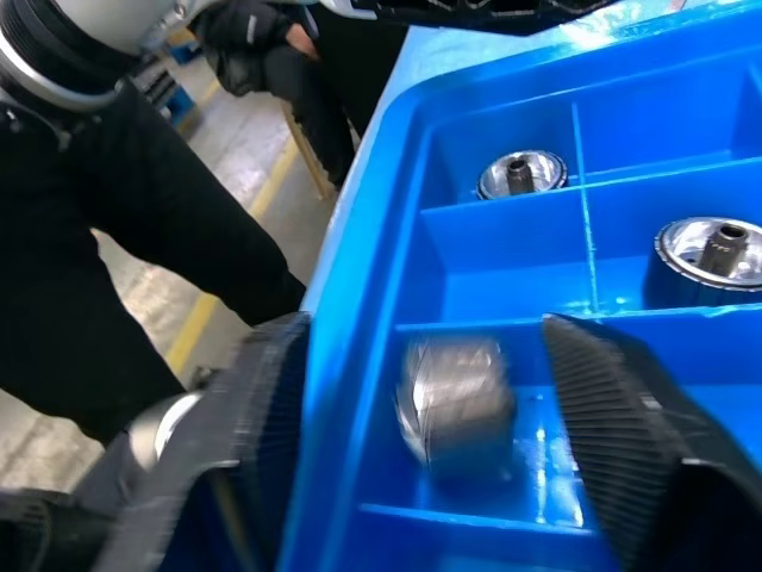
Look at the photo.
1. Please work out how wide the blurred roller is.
2.8 centimeters
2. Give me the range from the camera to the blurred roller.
10.9 centimeters
